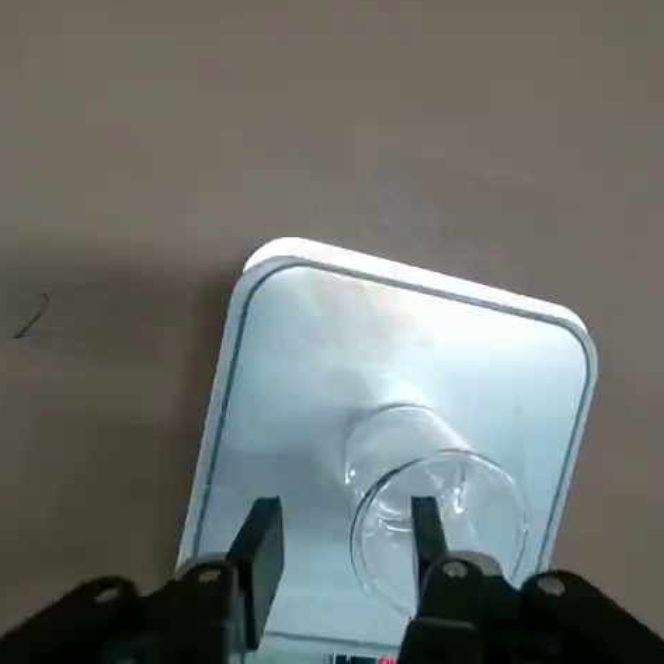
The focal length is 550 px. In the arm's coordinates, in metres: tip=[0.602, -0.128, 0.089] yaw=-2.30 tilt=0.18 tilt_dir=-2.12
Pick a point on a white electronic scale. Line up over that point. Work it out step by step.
White electronic scale: at (406, 357)
Going straight down, the gripper lands at: (335, 469)
Gap right in the image ≈ 0.026 m
Gap up in the image ≈ 0.041 m
Image right, in the arm's axes = (cos(yaw), sin(yaw)) = (cos(-2.30), sin(-2.30)) = (-0.666, -0.746)
Image up, in the arm's axes = (-sin(yaw), cos(yaw)) = (0.746, -0.666)
Move = gap right · image right + gap up · image up = 0.026 · (-0.666, -0.746) + 0.041 · (0.746, -0.666) = (0.013, -0.047) m
Target = tip + move = (0.602, -0.128) + (0.013, -0.047) = (0.615, -0.175) m
Distance to move = √(0.013² + (-0.047)²) = 0.049 m
Lined up to begin with (within 0.02 m)? 0.049 ≥ 0.02, so no
